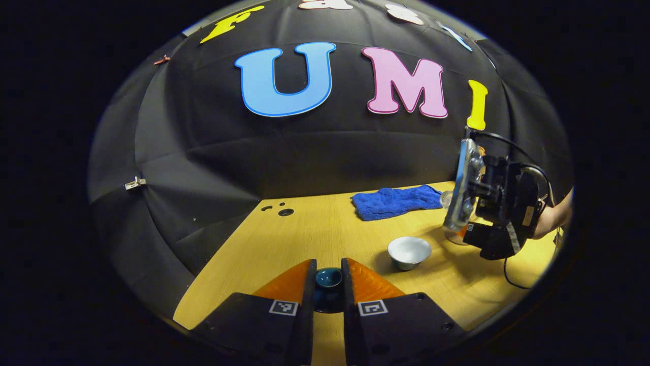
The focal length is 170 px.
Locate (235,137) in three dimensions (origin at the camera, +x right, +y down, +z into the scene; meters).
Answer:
(-0.323, -0.193, 0.481)

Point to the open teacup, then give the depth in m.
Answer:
(409,251), 0.271 m

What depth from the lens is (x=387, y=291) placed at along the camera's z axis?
7.9 cm

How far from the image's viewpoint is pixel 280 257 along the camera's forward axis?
326mm

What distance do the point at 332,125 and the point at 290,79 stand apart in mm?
226

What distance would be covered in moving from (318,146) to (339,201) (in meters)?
0.245

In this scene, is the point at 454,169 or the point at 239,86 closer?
the point at 239,86

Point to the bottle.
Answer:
(448, 200)

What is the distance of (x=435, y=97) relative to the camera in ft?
1.438

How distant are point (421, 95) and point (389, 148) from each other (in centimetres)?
27.6

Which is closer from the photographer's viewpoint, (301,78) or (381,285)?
(381,285)

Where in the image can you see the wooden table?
(304, 239)

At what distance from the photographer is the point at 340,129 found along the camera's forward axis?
20.13 inches

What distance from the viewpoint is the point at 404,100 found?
45.7 centimetres

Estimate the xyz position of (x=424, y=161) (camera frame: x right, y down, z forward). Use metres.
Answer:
(0.402, -0.120, 0.601)

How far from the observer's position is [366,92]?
444 millimetres

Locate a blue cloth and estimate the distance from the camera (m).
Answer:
(396, 202), 0.519 m

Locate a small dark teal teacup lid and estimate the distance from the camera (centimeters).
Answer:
[329, 278], 11.6 centimeters

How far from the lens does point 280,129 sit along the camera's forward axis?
1.608 feet

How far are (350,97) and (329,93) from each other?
69 millimetres

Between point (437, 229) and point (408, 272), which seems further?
point (437, 229)

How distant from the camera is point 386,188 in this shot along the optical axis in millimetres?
622
